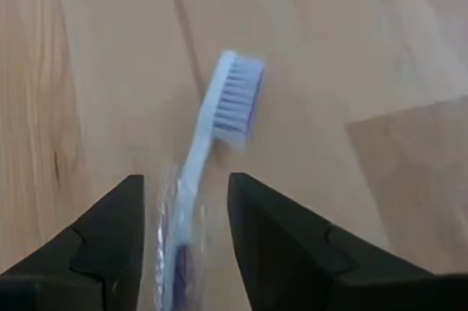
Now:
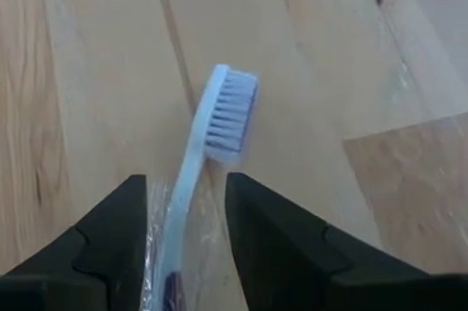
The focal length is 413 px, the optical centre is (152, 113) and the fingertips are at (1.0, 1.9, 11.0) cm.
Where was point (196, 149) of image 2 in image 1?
[205, 130]
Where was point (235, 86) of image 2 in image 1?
[242, 71]
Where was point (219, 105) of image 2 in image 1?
[226, 89]
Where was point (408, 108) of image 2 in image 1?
[408, 92]
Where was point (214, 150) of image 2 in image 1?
[222, 131]
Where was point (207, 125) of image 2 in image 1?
[215, 107]
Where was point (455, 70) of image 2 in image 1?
[455, 56]
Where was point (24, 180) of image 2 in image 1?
[43, 161]
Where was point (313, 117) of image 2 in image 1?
[317, 101]
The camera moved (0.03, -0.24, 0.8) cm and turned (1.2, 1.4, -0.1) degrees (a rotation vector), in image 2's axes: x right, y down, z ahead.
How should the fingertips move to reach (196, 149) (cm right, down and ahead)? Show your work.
In image 1: (205, 130)
Lens distortion: small
With the camera's turn undone = (205, 130) rotated by (-1.2, -1.4, 0.1) degrees = (195, 139)
Disparity in y = 139 - 149 = -10 px
Pixels from centre = 139 - 113 = 26 px
Depth = (focal length * move down - pixels from centre * move ahead) / disparity = (413 * (-0.24) - 26 * 0.8) / (-10) = (-99.12 - 20.8) / (-10) = -119.92 / (-10) = 12.0 cm
Right of the camera = (x - centre x) * depth / focal length = (196 - 152) * 12.0 / 413 = 1.3 cm
Down from the camera = (y - centre y) * depth / focal length = (149 - 113) * 12.0 / 413 = 1.0 cm
Offset = (right, down, depth) - fingertips = (1.3, 1.0, 12.0) - (1.0, 1.9, 11.0) = (0.3, -0.9, 1.0) cm
Is that point where the fingertips would close? maybe
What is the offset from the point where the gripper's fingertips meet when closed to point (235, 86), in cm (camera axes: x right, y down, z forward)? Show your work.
In image 1: (242, 71)
Lens distortion: small
With the camera's turn undone = (242, 71) rotated by (-1.2, -1.4, 0.1) degrees = (231, 80)
Disparity in y = 80 - 86 = -6 px, too small to triangulate
Estimated depth ≈ 13.1 cm
Right of the camera = (x - centre x) * depth / focal length = (235 - 152) * 13.1 / 413 = 2.6 cm
Down from the camera = (y - centre y) * depth / focal length = (86 - 113) * 13.1 / 413 = -0.9 cm
Offset = (right, down, depth) - fingertips = (2.6, -0.9, 13.1) - (1.0, 1.9, 11.0) = (1.6, -2.8, 2.1) cm
Is that point where the fingertips would close? no
